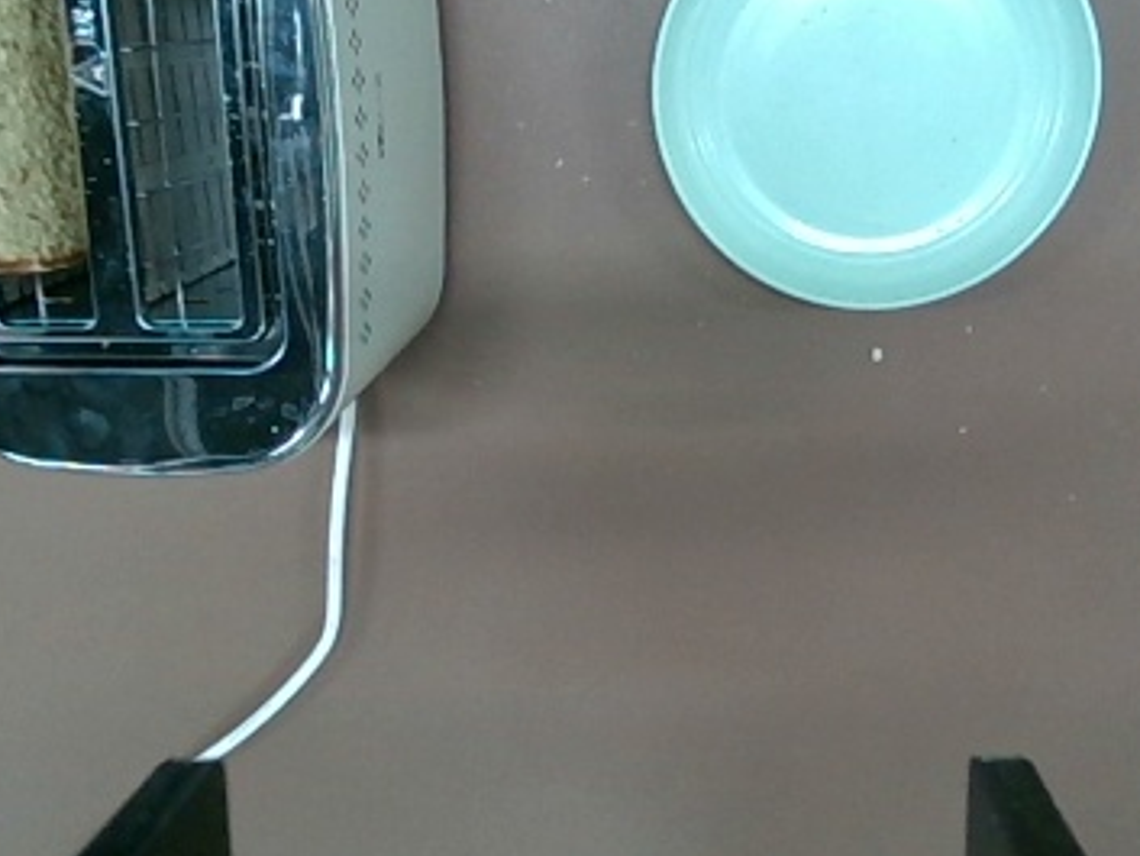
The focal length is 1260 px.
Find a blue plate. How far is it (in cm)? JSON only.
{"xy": [876, 88], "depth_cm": 57.3}
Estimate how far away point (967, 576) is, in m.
0.637
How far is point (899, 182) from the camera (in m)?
0.583
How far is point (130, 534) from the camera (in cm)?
64.8
